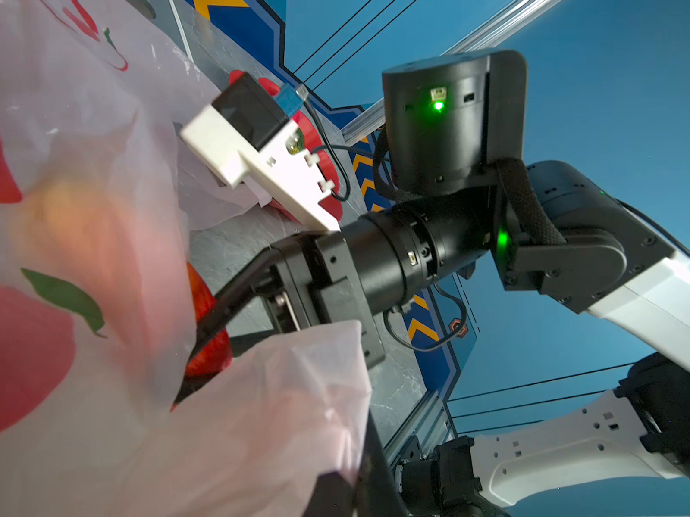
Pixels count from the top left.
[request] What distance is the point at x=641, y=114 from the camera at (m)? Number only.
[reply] 0.565
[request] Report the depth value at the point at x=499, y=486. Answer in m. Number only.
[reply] 0.343
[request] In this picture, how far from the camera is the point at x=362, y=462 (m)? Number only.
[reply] 0.069
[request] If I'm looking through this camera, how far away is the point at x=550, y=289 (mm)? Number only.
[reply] 157
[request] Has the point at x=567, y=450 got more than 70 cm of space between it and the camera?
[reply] no
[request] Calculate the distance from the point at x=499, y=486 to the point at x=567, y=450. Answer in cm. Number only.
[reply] 9.1
